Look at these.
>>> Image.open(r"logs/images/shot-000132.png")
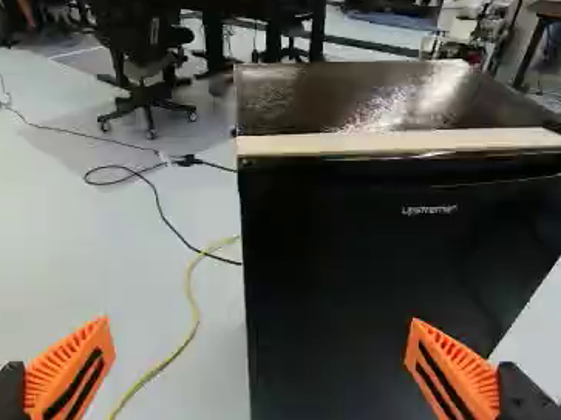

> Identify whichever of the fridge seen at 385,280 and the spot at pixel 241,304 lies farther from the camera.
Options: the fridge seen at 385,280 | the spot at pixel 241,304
the spot at pixel 241,304
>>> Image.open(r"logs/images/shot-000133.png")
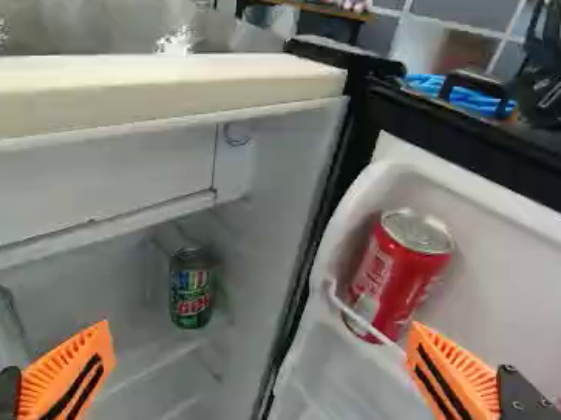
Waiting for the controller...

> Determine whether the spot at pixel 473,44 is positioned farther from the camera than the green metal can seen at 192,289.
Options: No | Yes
Yes
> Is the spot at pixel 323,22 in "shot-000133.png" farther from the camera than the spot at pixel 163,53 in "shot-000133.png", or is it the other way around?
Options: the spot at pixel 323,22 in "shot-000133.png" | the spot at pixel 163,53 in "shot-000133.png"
the spot at pixel 323,22 in "shot-000133.png"
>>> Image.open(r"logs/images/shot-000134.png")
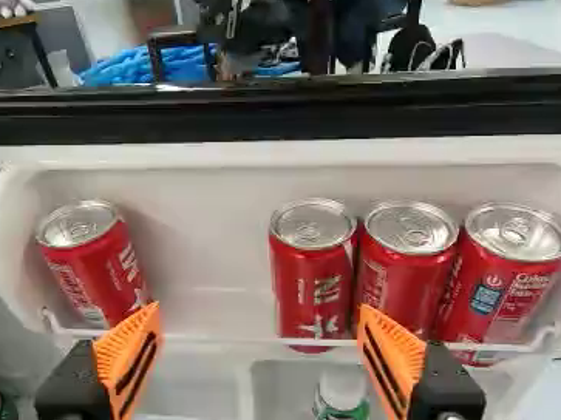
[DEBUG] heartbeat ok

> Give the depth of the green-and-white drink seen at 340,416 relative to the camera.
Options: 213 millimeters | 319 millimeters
319 millimeters
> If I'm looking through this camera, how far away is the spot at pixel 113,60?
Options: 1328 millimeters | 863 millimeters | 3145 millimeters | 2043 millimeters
3145 millimeters
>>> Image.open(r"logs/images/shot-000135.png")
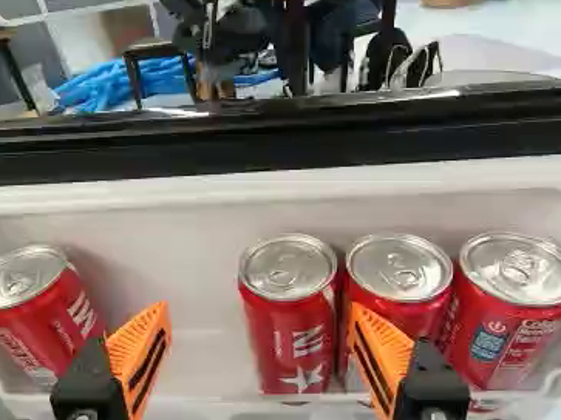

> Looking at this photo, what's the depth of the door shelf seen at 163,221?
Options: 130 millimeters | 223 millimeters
223 millimeters
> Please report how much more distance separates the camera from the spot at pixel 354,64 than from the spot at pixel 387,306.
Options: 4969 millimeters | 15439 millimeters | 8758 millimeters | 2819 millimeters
2819 millimeters
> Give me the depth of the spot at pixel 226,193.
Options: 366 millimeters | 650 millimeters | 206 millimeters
206 millimeters
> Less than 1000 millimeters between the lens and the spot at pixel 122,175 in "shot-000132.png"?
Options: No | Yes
No
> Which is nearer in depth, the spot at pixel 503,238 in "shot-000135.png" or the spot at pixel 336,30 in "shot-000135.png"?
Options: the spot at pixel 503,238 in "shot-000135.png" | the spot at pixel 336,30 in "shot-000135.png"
the spot at pixel 503,238 in "shot-000135.png"
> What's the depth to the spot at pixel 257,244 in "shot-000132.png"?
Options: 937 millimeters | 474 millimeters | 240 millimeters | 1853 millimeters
474 millimeters
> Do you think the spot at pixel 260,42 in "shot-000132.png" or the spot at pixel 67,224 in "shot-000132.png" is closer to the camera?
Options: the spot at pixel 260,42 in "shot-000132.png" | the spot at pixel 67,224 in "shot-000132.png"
the spot at pixel 67,224 in "shot-000132.png"
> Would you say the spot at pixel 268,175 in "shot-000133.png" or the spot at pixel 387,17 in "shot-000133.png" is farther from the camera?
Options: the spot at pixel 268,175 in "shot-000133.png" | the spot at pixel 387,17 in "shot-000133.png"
the spot at pixel 387,17 in "shot-000133.png"
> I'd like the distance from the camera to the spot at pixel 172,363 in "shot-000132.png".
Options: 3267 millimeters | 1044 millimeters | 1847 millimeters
1044 millimeters
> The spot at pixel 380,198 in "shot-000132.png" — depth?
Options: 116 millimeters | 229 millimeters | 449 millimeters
449 millimeters
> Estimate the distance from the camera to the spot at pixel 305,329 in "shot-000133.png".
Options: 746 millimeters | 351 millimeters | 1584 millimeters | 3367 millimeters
351 millimeters
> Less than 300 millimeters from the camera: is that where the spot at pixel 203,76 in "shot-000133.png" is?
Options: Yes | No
Yes
